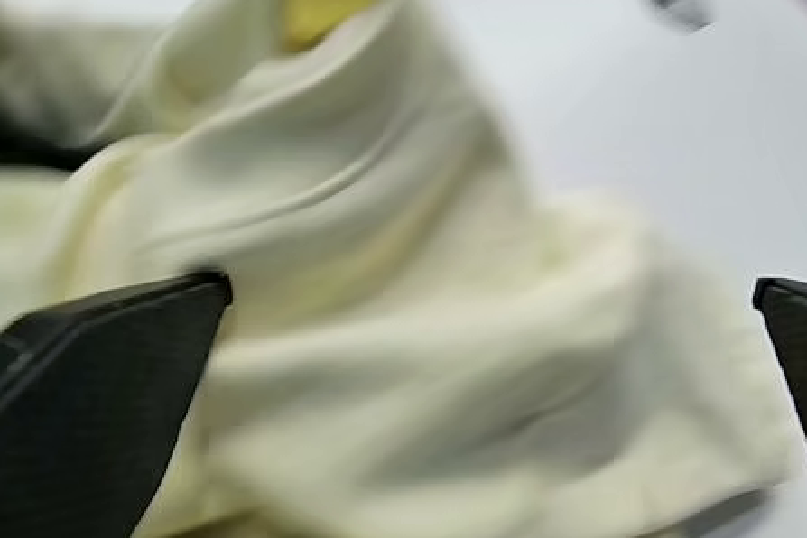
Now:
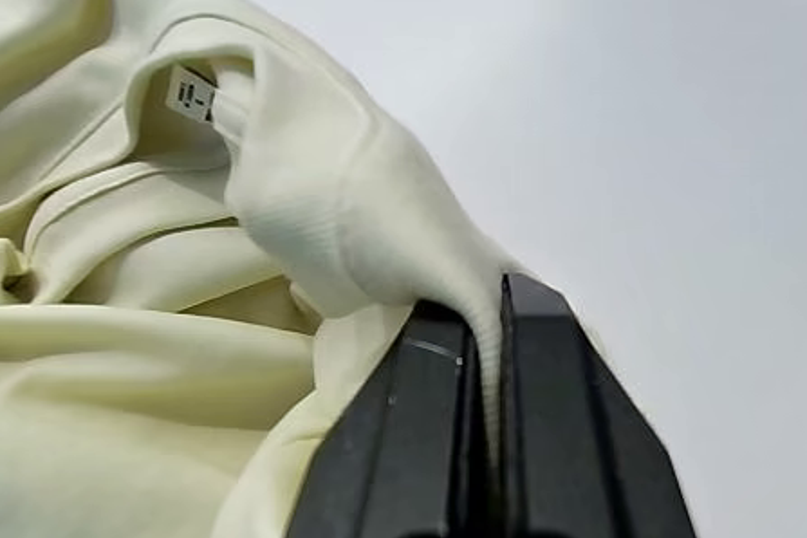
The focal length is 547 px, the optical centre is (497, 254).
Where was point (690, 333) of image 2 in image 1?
[803, 469]
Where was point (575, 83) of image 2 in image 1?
[743, 174]
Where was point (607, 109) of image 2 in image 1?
[767, 211]
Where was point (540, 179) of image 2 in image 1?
[698, 261]
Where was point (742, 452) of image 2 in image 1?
out of view
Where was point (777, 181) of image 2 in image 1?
out of view
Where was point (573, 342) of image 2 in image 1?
on the gripper
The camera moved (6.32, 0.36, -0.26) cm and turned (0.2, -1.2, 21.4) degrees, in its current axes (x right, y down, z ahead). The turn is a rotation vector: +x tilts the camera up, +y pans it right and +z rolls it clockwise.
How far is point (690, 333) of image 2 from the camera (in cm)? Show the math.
In image 1: (803, 469)
Lens distortion: small
With the camera's turn undone = (803, 469) rotated by (-0.2, 1.2, -21.4) degrees = (877, 344)
Disparity in x = 877 - 690 = 187 px
Pixels from centre = 877 - 497 = 380 px
Depth = (focal length · move right - pixels from centre · move ahead) / disparity = (547 · 6.32 - 380 · (-0.26)) / 187 = (3457.04 - (-98.8)) / 187 = 3555.84 / 187 = 19.0 cm
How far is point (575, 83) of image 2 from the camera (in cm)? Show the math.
In image 1: (743, 174)
Lens distortion: small
With the camera's turn undone = (743, 174) rotated by (-0.2, 1.2, -21.4) degrees = (710, 88)
Disparity in x = 710 - 575 = 135 px
Pixels from centre = 710 - 497 = 213 px
Depth = (focal length · move right - pixels from centre · move ahead) / disparity = (547 · 6.32 - 213 · (-0.26)) / 135 = (3457.04 - (-55.38)) / 135 = 3512.42 / 135 = 26.0 cm
